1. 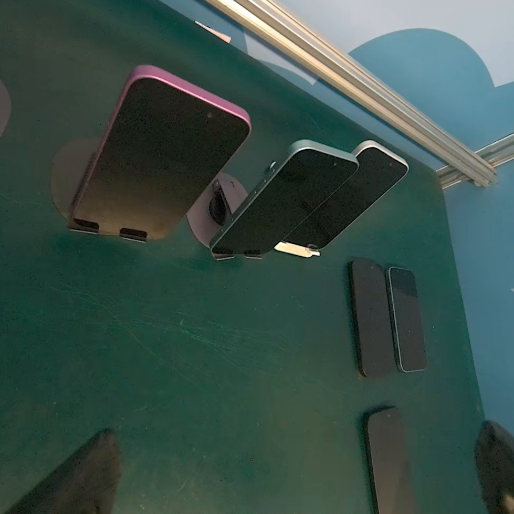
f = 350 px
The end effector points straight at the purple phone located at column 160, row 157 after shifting 8 cm to the left and 3 cm up.
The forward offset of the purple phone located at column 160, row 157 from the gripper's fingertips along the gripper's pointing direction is 15 cm.
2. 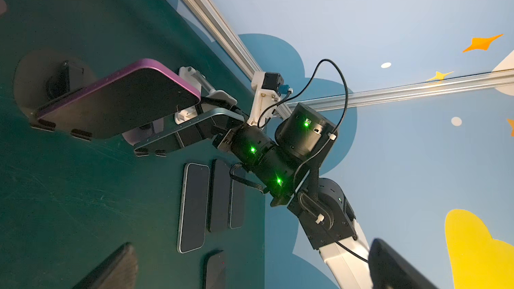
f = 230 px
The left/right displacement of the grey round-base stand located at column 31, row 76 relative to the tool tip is 22 cm to the left.
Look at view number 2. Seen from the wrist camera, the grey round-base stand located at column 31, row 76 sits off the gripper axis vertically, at 2 cm up.
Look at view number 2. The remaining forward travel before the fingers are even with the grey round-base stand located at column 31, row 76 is 17 cm.
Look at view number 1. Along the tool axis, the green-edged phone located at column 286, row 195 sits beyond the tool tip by 21 cm.
